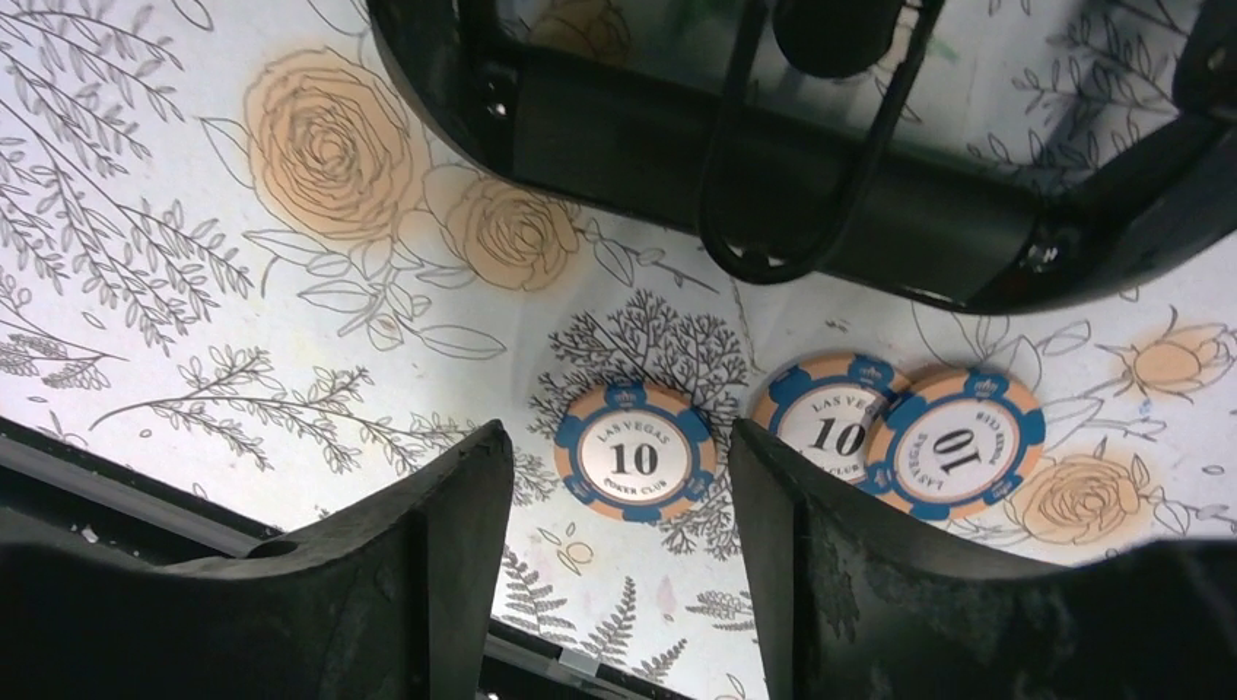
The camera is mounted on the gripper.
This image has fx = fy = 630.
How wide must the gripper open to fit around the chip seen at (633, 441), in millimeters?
~39 mm.

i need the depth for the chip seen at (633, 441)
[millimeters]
~153 mm.

